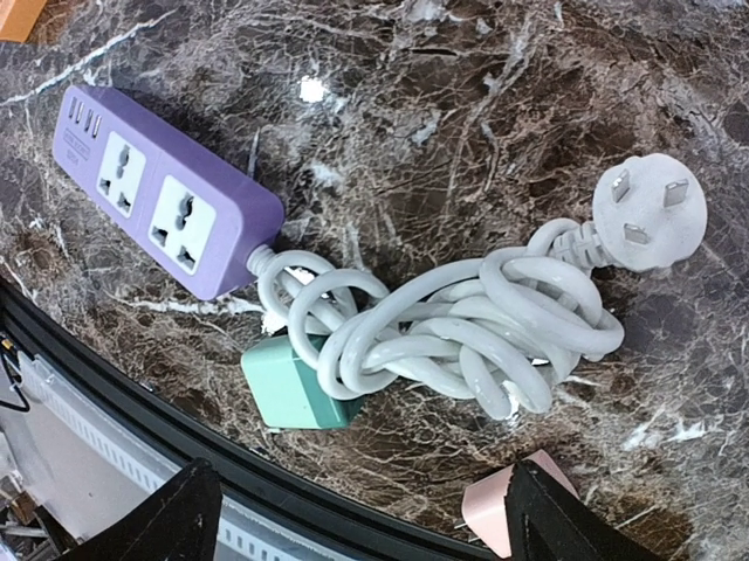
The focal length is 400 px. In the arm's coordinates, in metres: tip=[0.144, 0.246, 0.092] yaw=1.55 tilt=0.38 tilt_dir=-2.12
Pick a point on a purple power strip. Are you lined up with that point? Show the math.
Purple power strip: at (164, 205)
Spot straight below the gripper: (428, 356)
Offset right in the image ≈ -0.111 m
Offset up in the image ≈ 0.067 m
Image right, in the arm's axes = (cos(yaw), sin(yaw)) = (cos(1.55), sin(1.55)) = (0.021, 1.000)
Image up, in the arm's axes = (-sin(yaw), cos(yaw)) = (-1.000, 0.021)
Move = offset right × image right + offset up × image up = -0.111 × (0.021, 1.000) + 0.067 × (-1.000, 0.021) = (-0.069, -0.110) m
New position = tip + move = (0.144, 0.246) + (-0.069, -0.110) = (0.075, 0.136) m
Distance to move = √((-0.069)² + (-0.110)²) = 0.130 m
Lined up (within 0.02 m)? 0.130 ≥ 0.02, so no
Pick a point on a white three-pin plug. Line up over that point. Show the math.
White three-pin plug: at (650, 210)
Spot straight below the gripper: (428, 356)
Offset right in the image ≈ 0.070 m
Offset up in the image ≈ 0.069 m
Image right, in the arm's axes = (cos(yaw), sin(yaw)) = (cos(1.55), sin(1.55)) = (0.021, 1.000)
Image up, in the arm's axes = (-sin(yaw), cos(yaw)) = (-1.000, 0.021)
Move = offset right × image right + offset up × image up = 0.070 × (0.021, 1.000) + 0.069 × (-1.000, 0.021) = (-0.068, 0.071) m
New position = tip + move = (0.144, 0.246) + (-0.068, 0.071) = (0.076, 0.317) m
Distance to move = √((-0.068)² + 0.071²) = 0.098 m
Lined up before the move (within 0.02 m)? 0.098 ≥ 0.02, so no
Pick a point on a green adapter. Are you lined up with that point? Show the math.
Green adapter: at (293, 392)
Spot straight below the gripper: (428, 356)
Offset right in the image ≈ -0.053 m
Offset up in the image ≈ -0.013 m
Image right, in the arm's axes = (cos(yaw), sin(yaw)) = (cos(1.55), sin(1.55)) = (0.021, 1.000)
Image up, in the arm's axes = (-sin(yaw), cos(yaw)) = (-1.000, 0.021)
Move = offset right × image right + offset up × image up = -0.053 × (0.021, 1.000) + (-0.013) × (-1.000, 0.021) = (0.012, -0.053) m
New position = tip + move = (0.144, 0.246) + (0.012, -0.053) = (0.156, 0.193) m
Distance to move = √(0.012² + (-0.053)²) = 0.054 m
Lined up (within 0.02 m)? 0.054 ≥ 0.02, so no
